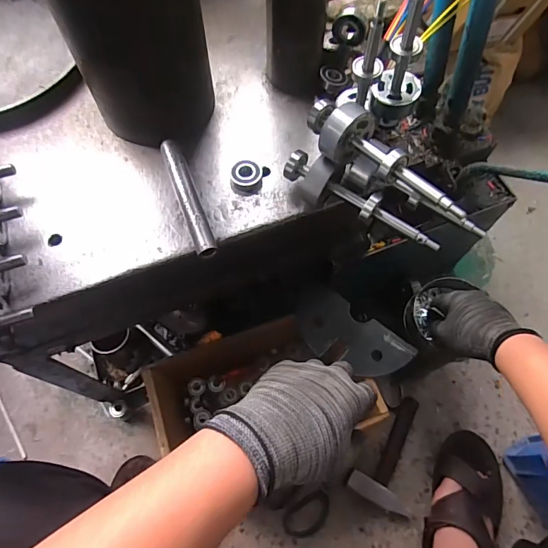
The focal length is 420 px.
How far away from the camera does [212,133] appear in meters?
0.48

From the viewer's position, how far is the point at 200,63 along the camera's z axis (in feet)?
1.42

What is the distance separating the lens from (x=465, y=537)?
0.62m

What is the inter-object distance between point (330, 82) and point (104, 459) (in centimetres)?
71.8

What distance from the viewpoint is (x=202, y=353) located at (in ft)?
2.49

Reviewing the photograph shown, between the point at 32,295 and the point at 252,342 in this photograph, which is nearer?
the point at 32,295

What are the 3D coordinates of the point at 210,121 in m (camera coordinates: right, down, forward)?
(-0.073, -0.176, 0.483)

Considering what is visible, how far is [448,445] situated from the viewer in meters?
0.73

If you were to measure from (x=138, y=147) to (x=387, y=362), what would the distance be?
1.450 ft

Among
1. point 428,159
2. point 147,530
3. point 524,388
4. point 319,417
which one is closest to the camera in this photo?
point 147,530

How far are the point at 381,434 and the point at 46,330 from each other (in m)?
0.59

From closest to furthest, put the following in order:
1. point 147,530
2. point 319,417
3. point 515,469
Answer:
point 147,530 → point 319,417 → point 515,469

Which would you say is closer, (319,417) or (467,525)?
(319,417)

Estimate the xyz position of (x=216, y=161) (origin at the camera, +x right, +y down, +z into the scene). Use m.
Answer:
(-0.064, -0.125, 0.461)

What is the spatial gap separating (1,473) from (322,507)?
572 mm

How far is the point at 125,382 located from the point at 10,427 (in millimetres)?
223

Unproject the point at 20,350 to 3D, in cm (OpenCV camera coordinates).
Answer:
(-27.6, 8.3, 45.4)

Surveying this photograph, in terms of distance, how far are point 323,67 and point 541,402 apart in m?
0.43

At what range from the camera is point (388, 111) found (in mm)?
454

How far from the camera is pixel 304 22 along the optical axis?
0.45 metres

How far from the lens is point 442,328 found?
58.5cm

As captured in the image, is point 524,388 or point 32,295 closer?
point 32,295

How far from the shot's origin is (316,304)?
634mm
